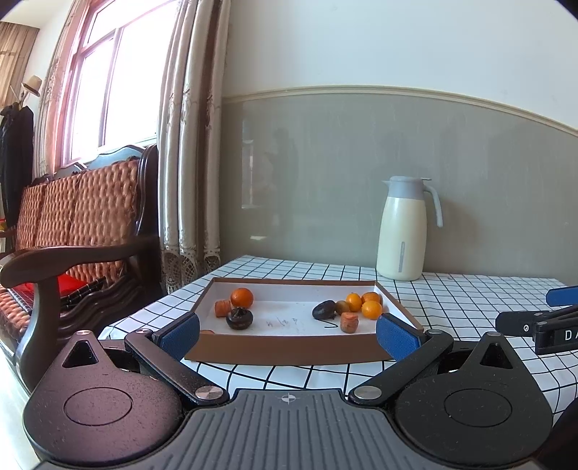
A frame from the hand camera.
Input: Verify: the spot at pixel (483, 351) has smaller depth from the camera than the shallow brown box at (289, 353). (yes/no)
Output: yes
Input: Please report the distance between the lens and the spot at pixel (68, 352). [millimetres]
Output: 66 mm
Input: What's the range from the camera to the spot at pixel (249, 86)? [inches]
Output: 33.1 in
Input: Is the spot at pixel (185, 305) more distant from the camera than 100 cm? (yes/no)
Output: no
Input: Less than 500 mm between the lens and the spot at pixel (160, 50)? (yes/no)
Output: no
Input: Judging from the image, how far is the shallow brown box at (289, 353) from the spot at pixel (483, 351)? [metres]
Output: 0.287 m
